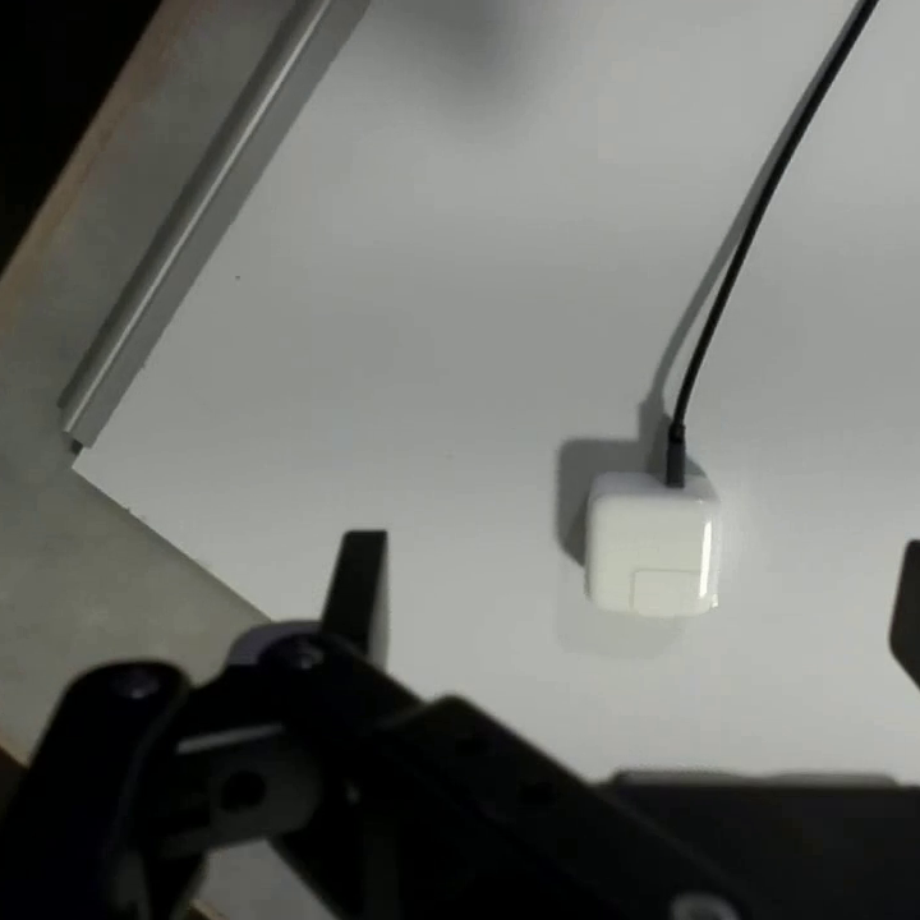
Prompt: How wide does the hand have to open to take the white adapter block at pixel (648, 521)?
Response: 4.6 cm

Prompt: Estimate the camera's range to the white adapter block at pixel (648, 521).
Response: 32.1 cm

